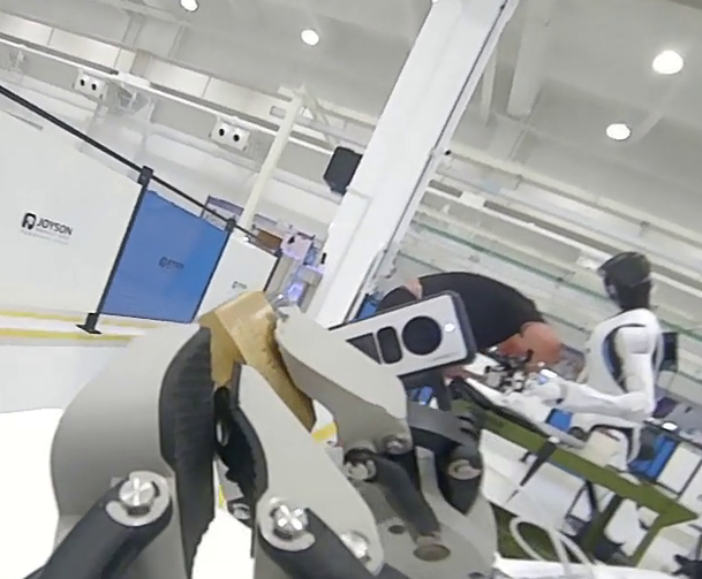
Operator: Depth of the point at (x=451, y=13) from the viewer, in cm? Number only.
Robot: 622.6
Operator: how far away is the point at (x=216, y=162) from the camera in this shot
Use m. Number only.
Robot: 7.627
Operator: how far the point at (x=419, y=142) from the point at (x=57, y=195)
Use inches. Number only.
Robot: 166.9
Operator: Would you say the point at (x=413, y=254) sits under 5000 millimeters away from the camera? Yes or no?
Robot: No
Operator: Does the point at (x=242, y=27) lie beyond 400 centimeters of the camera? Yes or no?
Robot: Yes
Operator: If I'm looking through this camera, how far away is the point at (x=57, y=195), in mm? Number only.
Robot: 2868
